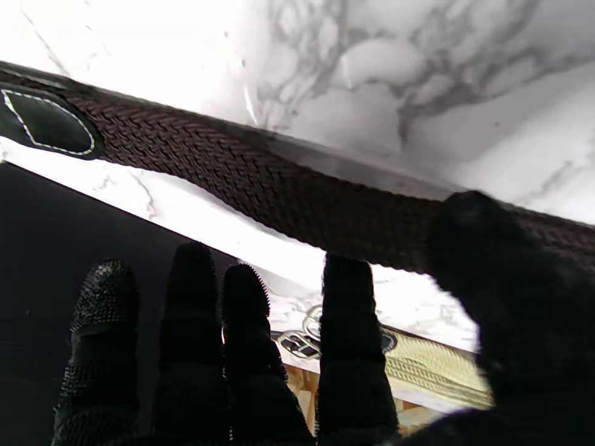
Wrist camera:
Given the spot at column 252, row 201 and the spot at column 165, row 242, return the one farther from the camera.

the spot at column 165, row 242

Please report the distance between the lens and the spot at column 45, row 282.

6.0 in

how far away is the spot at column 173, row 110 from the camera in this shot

4.6 in

